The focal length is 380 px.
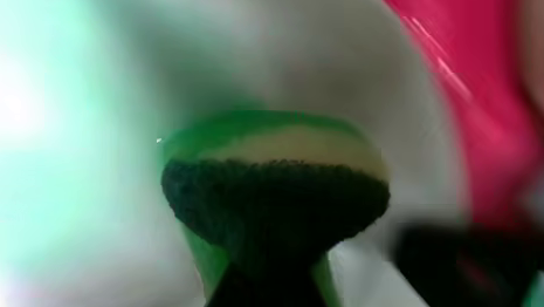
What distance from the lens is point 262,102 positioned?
10.0 centimetres

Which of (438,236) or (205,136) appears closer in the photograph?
(205,136)

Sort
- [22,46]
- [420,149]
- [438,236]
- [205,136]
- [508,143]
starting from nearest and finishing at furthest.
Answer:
[22,46]
[205,136]
[438,236]
[420,149]
[508,143]

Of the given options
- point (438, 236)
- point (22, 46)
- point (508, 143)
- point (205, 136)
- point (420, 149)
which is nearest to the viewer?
point (22, 46)

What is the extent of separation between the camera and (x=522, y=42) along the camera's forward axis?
148mm

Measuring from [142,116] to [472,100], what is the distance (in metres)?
0.12

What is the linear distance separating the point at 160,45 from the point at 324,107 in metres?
0.05

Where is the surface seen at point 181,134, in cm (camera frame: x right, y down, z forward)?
(-2.1, -0.5, 8.9)

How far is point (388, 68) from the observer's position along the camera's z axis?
120 mm

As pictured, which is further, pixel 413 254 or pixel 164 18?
pixel 413 254

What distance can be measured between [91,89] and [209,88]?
0.03 m

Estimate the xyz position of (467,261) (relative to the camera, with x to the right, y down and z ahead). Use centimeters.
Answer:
(5.7, 3.2, 11.3)

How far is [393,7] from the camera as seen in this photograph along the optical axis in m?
0.11

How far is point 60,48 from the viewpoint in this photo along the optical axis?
2.74 inches

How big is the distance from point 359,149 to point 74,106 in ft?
0.27

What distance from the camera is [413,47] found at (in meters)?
0.12

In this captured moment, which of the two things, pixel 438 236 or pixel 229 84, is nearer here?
pixel 229 84

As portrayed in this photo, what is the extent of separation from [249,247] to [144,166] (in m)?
0.03

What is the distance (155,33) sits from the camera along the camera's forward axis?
8.0cm

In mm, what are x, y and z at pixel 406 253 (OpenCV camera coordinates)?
(42, 31, 120)

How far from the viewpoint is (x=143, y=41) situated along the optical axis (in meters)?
0.08

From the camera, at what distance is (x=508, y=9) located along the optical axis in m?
0.14
